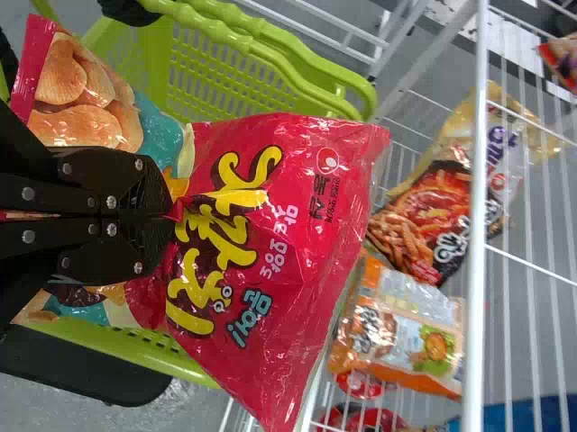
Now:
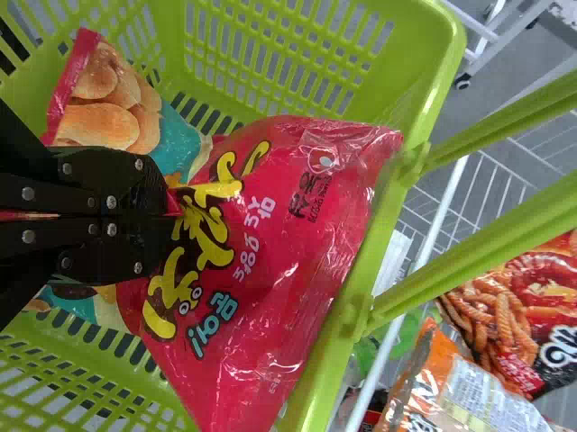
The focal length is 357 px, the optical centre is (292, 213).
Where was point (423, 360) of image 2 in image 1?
[362, 275]
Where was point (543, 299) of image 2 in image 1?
[428, 220]
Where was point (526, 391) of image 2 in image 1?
[432, 283]
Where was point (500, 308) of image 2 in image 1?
[405, 232]
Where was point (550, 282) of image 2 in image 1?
[430, 208]
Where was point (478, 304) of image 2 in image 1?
[391, 233]
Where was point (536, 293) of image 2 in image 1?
[424, 217]
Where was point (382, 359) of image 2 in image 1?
hidden
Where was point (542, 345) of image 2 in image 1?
[434, 249]
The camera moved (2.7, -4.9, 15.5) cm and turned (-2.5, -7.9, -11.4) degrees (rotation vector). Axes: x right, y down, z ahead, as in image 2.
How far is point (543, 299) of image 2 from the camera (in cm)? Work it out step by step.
Match in image 1: (428, 220)
Lens distortion: small
With the camera's turn undone = (428, 220) rotated by (2.5, 7.9, 11.4) degrees = (484, 238)
Parallax in y = 238 - 299 = -61 px
Pixels from centre = 238 - 213 = 25 px
Depth = (focal length * move down - pixels from centre * move ahead) / parallax = (357 * (-4.9) - 25 * 15.5) / (-61) = (-1749.3 - 387.5) / (-61) = -2136.8 / (-61) = 35.0 cm
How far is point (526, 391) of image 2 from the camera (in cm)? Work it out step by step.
Match in image 1: (432, 283)
Lens distortion: small
With the camera's turn undone = (432, 283) rotated by (2.5, 7.9, 11.4) degrees = (474, 304)
Parallax in y = 304 - 391 = -87 px
Pixels from centre = 304 - 213 = 91 px
Depth = (focal length * move down - pixels from centre * move ahead) / parallax = (357 * (-4.9) - 91 * 15.5) / (-87) = (-1749.3 - 1410.5) / (-87) = -3159.8 / (-87) = 36.3 cm
